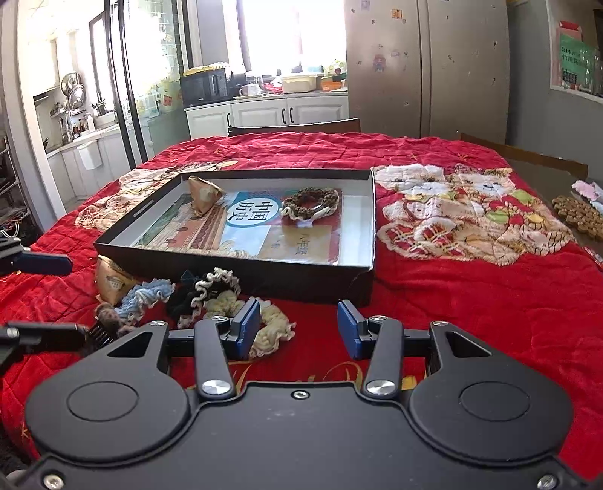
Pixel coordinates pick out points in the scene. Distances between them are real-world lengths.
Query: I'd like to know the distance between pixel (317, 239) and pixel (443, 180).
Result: ~28.0 centimetres
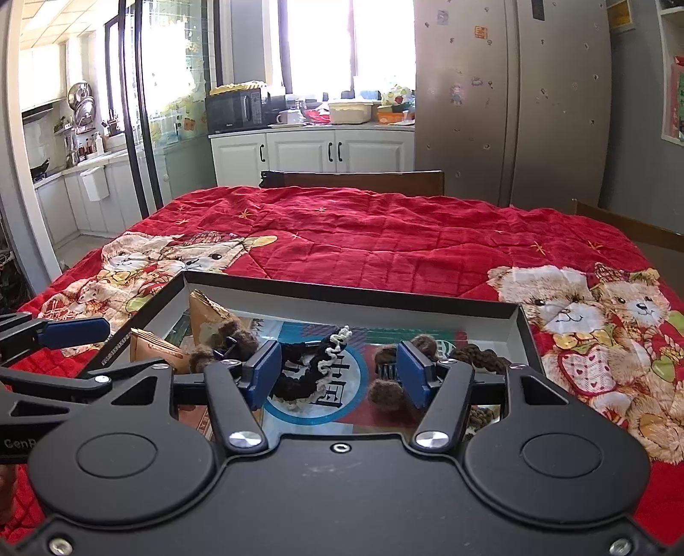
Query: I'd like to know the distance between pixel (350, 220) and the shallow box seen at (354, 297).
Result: ~23.2 centimetres
